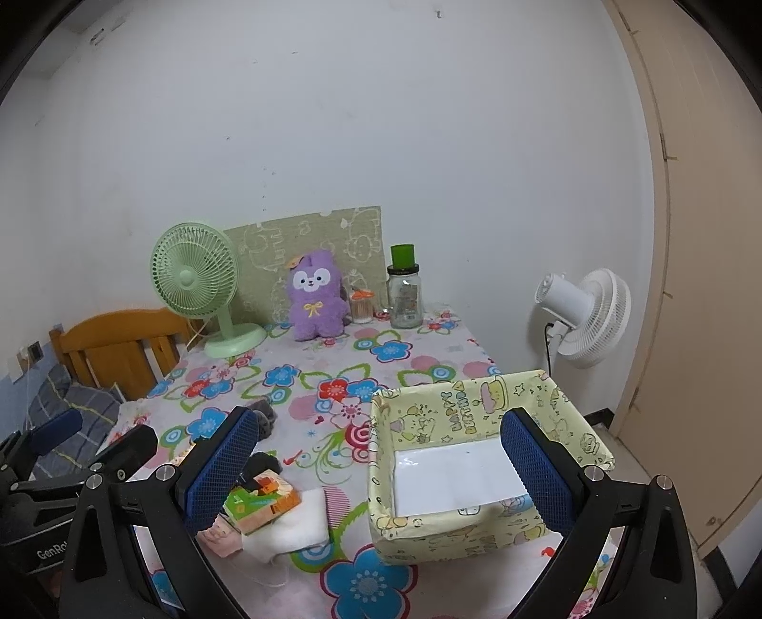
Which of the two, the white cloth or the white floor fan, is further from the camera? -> The white floor fan.
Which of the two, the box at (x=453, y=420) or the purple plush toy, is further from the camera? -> The purple plush toy.
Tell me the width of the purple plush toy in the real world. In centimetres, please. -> 12.0 centimeters.
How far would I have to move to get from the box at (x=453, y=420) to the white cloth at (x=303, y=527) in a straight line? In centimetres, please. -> 19.4 centimeters.
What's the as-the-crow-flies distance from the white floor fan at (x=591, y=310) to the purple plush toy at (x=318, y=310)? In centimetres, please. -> 69.4 centimeters.
